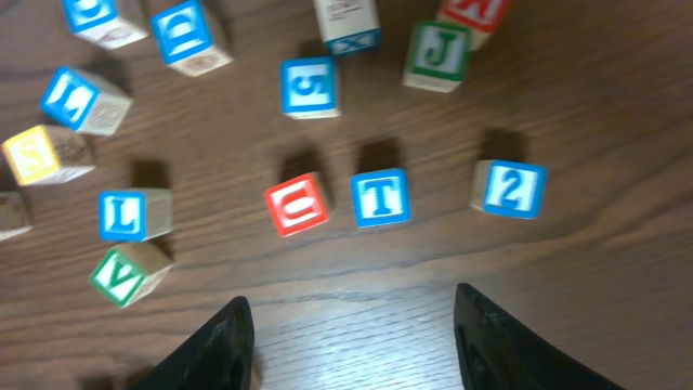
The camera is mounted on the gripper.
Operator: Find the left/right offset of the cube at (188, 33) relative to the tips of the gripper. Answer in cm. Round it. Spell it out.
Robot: Nine centimetres left
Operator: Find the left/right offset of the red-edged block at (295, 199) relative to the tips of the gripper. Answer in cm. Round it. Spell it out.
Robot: Three centimetres left
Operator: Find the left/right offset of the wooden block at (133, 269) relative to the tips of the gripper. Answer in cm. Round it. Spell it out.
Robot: Thirteen centimetres left
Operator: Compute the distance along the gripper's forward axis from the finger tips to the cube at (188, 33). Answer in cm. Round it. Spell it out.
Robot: Fifteen centimetres
